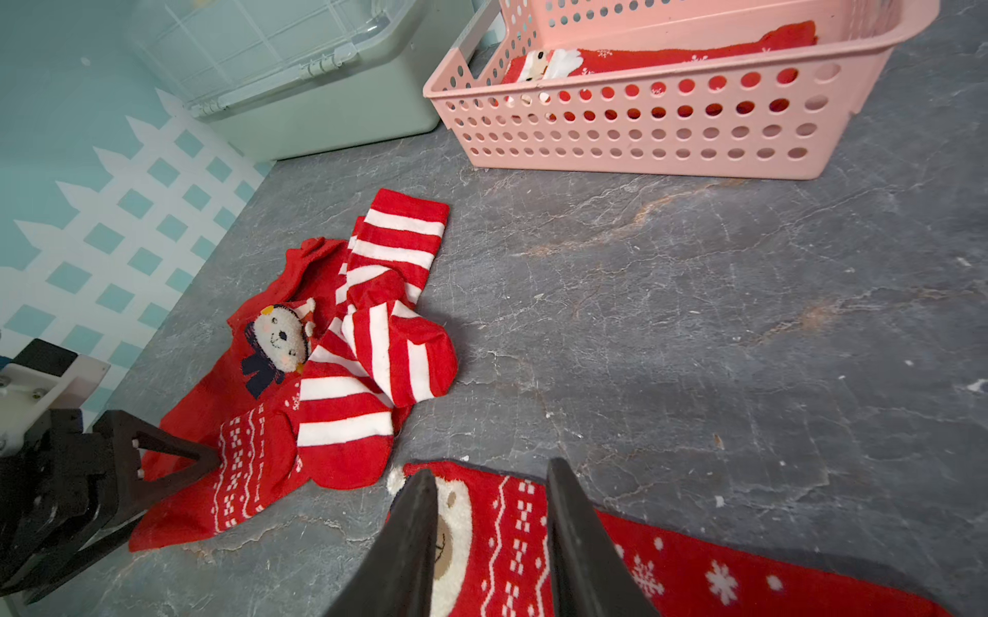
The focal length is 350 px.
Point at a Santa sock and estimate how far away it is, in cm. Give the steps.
Position in the image: (382, 363)
Edge pixels: (338, 488), (439, 203)
Size in pixels = √((439 - 338)² + (488 - 203)²) = 302 px
Real size ≈ 23.5 cm
Depth = focal length × real size / size in pixels = 350 × 23.5 / 302 = 27.2 cm
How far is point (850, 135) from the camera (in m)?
0.221
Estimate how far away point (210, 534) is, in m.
0.258
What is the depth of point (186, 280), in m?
0.564
